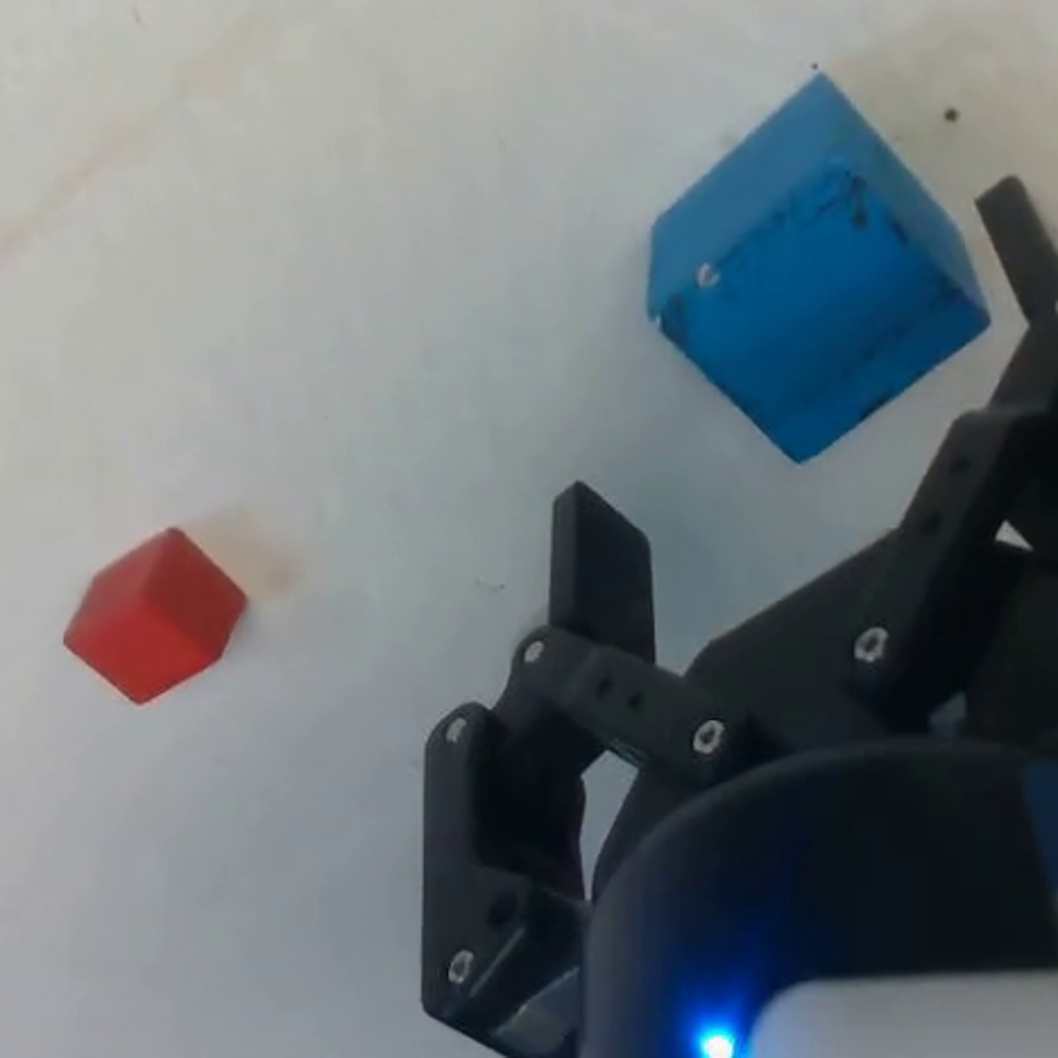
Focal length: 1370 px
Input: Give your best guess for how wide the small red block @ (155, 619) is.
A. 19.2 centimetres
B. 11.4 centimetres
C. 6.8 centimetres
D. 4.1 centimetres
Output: D. 4.1 centimetres
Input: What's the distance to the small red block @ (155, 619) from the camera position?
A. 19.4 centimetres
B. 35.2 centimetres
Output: B. 35.2 centimetres
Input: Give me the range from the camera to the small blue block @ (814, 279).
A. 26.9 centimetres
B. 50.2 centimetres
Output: A. 26.9 centimetres
